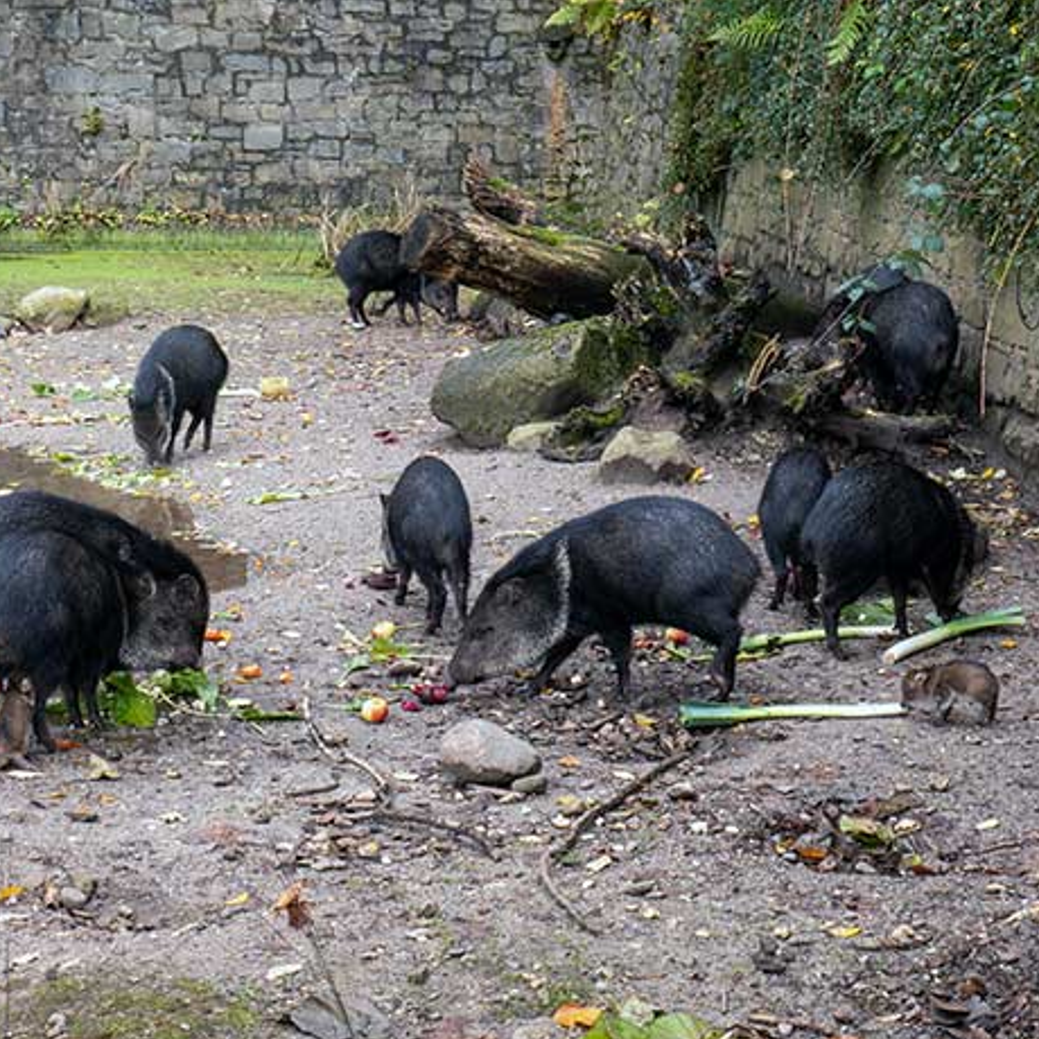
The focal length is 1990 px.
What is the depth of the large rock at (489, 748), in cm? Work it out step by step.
Endpoints: (437, 751), (541, 759)
Real span ~ 28.8 cm
Span in pixels = sqrt((541 - 437)**2 + (759 - 751)**2) = 104 px
Distance = focal length * real span / span in pixels = 1990 * 28.8 / 104 = 551.1 cm
